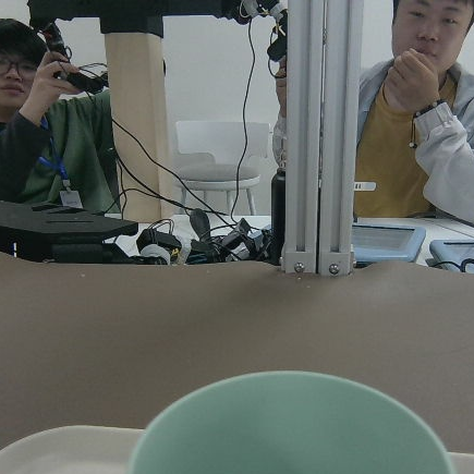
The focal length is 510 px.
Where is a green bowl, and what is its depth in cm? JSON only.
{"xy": [266, 447], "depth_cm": 17.4}
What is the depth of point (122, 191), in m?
1.134
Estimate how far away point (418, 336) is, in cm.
37.3
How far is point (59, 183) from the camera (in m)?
1.490
